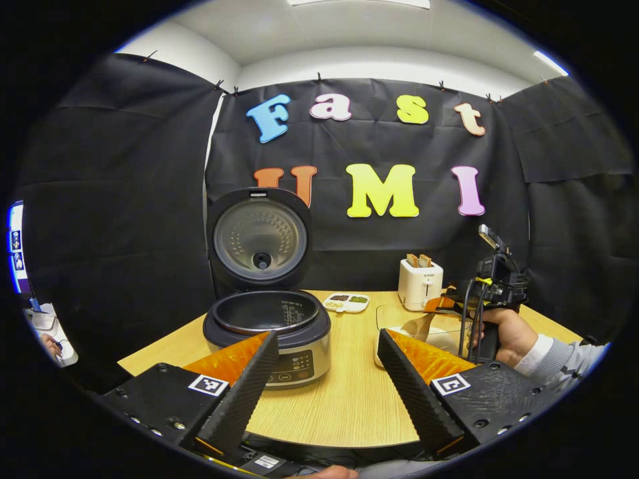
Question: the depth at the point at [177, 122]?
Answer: 28.4 in

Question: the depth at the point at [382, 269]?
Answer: 36.5 in

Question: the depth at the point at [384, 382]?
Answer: 11.2 in

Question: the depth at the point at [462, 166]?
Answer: 32.2 in

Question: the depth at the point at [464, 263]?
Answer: 32.9 in

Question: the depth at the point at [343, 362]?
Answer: 14.5 in

